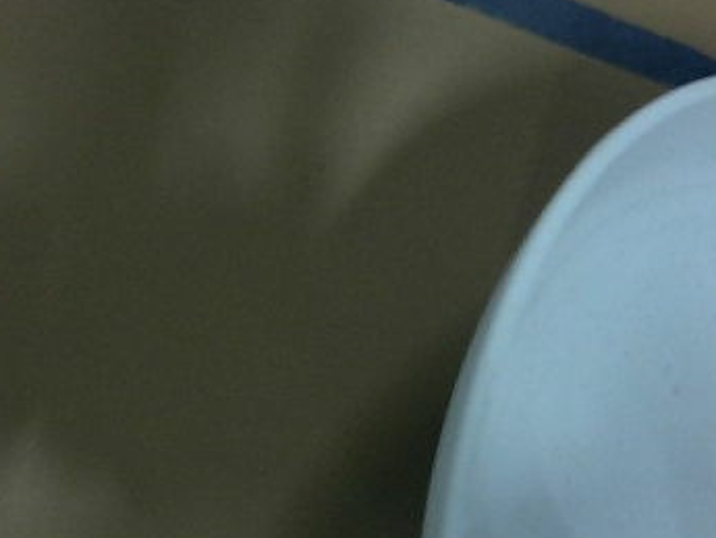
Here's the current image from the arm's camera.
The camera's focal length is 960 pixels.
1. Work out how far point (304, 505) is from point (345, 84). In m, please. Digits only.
0.089
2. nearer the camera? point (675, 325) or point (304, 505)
point (675, 325)
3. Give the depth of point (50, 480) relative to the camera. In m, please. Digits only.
0.194
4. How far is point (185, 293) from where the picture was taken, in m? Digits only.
0.196
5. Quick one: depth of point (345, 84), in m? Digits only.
0.198
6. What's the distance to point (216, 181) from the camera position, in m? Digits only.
0.194
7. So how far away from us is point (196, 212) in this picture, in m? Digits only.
0.194
